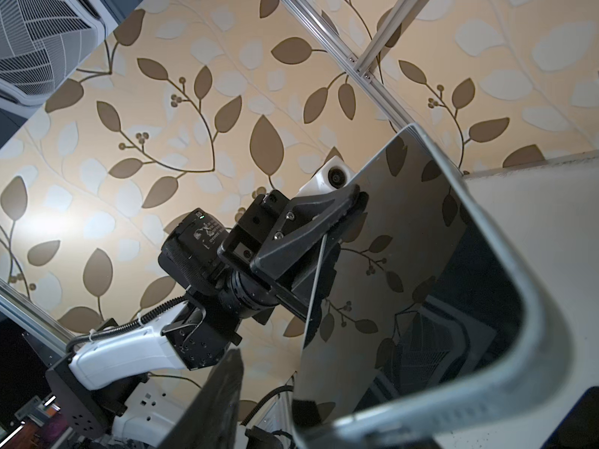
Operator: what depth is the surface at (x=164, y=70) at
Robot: 62.9 centimetres
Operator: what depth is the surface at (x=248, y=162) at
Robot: 68.3 centimetres
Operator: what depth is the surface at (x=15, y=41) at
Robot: 125.1 centimetres
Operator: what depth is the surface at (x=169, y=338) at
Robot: 29.5 centimetres
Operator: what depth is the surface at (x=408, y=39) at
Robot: 54.6 centimetres
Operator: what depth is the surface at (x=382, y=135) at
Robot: 75.0 centimetres
